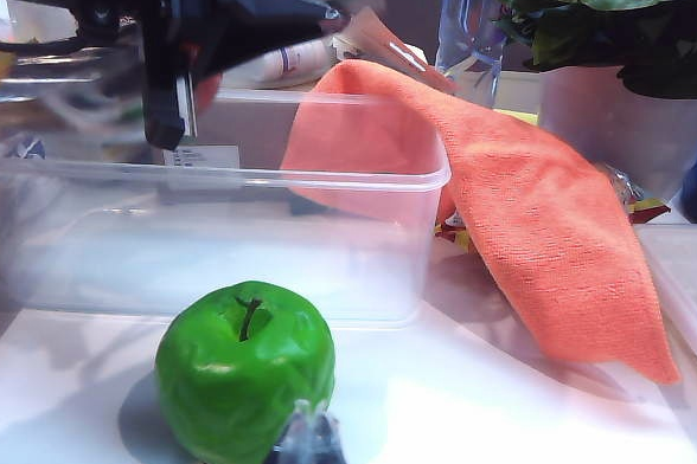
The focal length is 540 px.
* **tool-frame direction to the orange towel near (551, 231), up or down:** down
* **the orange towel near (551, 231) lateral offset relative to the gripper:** 115 millimeters right
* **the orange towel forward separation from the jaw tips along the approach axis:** 196 millimeters
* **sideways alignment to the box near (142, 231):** 116 millimeters left
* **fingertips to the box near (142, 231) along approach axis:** 192 millimeters
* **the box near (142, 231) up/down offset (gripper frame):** 87 millimeters down
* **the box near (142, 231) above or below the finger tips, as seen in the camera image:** above
